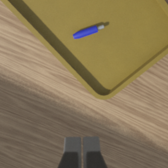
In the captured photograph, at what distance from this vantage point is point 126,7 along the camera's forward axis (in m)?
0.39

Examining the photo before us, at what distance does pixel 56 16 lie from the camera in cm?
39.4

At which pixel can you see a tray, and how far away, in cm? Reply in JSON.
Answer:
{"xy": [89, 5], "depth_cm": 38.9}

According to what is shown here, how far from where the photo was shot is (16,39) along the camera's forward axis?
0.41 m

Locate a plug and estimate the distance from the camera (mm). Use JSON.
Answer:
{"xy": [87, 31], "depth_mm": 393}

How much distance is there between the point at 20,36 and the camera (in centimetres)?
40.6
